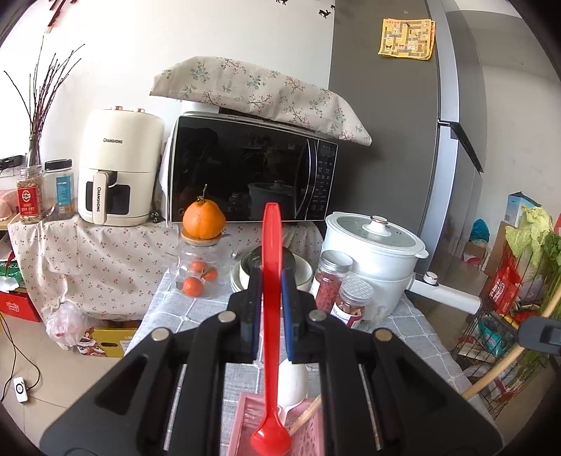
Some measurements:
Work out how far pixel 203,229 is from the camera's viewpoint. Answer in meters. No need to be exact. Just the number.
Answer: 0.37
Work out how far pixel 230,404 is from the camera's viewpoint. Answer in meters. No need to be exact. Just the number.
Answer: 0.20
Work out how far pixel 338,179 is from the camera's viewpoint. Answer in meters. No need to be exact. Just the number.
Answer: 0.82
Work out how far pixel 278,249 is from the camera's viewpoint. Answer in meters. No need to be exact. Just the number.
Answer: 0.12
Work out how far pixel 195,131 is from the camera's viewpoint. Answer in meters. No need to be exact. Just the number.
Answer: 0.41
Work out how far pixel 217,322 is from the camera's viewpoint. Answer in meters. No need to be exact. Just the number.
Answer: 0.07
